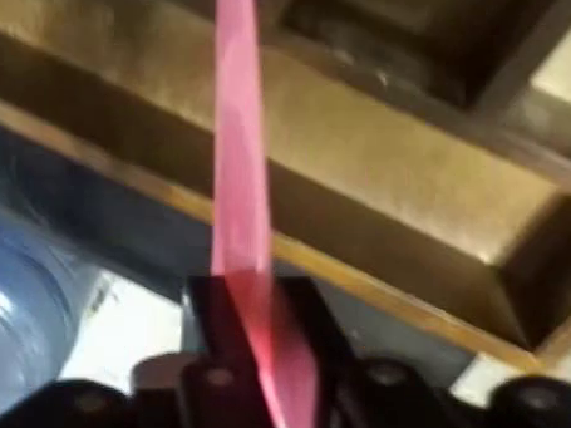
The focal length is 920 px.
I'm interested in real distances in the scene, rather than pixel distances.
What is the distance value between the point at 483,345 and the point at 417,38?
0.110 metres

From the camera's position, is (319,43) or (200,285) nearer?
(200,285)

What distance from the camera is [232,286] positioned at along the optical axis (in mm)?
159

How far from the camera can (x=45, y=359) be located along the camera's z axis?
89.3 cm

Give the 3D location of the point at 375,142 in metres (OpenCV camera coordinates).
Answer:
(0.030, -0.025, 0.336)

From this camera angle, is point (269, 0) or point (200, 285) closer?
point (200, 285)

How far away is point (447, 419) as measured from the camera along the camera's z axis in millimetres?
120

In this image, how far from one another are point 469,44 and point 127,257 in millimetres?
167

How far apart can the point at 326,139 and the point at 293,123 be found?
13mm

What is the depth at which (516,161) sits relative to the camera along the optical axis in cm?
30.7

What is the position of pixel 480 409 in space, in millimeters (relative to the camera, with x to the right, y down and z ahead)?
(25, 27, 133)

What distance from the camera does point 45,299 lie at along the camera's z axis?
908 mm

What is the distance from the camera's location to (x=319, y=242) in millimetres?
333

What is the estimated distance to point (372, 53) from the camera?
0.303 meters

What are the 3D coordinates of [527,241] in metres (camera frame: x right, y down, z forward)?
(0.083, 0.010, 0.351)

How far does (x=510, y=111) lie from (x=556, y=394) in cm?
19.1

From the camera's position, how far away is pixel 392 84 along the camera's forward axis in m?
0.298

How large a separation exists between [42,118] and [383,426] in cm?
22.9

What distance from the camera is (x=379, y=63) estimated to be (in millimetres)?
301

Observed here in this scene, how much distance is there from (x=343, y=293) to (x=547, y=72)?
0.109 meters
